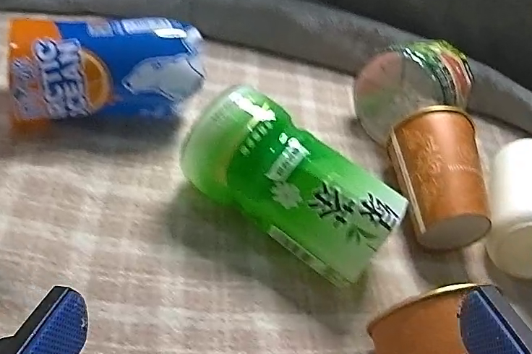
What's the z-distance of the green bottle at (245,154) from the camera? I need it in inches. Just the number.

8.9

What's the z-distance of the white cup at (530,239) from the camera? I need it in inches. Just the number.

10.8

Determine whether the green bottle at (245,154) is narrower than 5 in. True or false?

true

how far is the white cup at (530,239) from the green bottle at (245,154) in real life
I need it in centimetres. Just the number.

20.8

